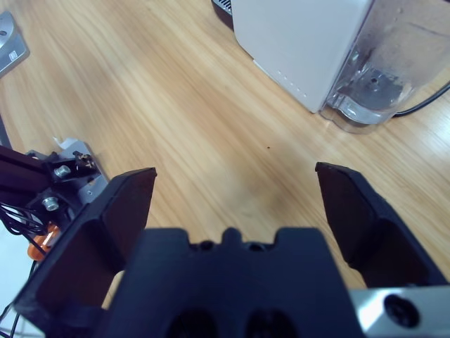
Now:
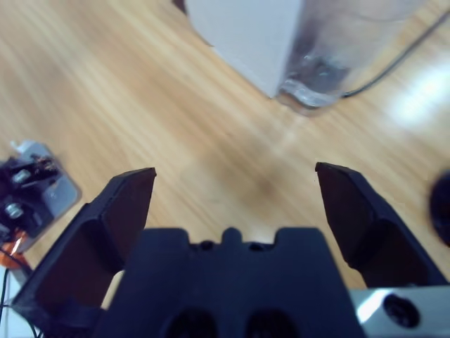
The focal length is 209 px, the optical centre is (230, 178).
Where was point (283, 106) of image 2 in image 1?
[326, 121]
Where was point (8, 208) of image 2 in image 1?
[45, 201]
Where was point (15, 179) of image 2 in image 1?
[56, 173]
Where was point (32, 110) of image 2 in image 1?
[78, 110]
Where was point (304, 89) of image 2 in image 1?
[352, 104]
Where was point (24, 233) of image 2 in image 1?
[56, 227]
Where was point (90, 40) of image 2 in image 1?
[138, 49]
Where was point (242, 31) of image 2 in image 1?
[291, 44]
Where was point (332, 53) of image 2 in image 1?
[388, 69]
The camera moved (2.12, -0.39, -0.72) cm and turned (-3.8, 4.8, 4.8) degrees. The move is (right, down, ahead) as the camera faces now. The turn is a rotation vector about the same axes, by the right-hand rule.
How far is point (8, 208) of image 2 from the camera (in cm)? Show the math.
Match in image 1: (45, 201)
Lens distortion: too large to triangulate
Estimated depth ≈ 23.4 cm
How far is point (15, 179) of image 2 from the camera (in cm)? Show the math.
Match in image 1: (56, 173)
Lens distortion: too large to triangulate
Estimated depth ≈ 24.2 cm
